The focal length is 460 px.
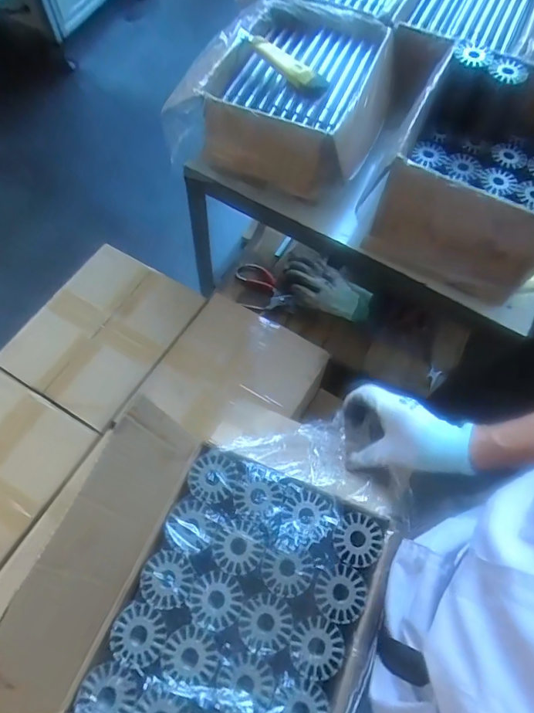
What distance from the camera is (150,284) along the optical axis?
77.5cm

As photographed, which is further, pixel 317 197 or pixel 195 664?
pixel 317 197

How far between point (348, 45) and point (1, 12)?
1445 millimetres

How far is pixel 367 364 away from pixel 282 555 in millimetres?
614

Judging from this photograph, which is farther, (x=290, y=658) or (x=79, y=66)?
(x=79, y=66)

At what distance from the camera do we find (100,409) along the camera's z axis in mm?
694

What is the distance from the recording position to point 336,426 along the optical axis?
54.9cm

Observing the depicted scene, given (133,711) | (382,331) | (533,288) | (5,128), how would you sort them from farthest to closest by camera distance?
(5,128), (382,331), (533,288), (133,711)

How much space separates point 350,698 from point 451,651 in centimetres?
18.1

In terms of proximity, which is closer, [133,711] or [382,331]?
[133,711]

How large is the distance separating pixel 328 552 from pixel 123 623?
21.0 centimetres

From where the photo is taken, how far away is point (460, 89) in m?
0.609

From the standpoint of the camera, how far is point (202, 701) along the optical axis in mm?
414

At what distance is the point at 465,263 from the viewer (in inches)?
23.70

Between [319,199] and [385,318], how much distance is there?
1.105 ft

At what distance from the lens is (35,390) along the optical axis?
70.5 centimetres

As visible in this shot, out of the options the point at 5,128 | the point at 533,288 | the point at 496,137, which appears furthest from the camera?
the point at 5,128

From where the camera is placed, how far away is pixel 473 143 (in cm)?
67.3

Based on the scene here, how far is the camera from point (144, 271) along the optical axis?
2.581 ft

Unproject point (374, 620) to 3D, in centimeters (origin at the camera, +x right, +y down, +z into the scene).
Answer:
(10.6, 26.1, 45.5)

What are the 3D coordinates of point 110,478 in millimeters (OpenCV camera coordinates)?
(-143, 112, 424)

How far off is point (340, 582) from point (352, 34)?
2.512ft

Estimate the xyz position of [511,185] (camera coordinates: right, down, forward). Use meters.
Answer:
(0.346, -0.241, 0.650)
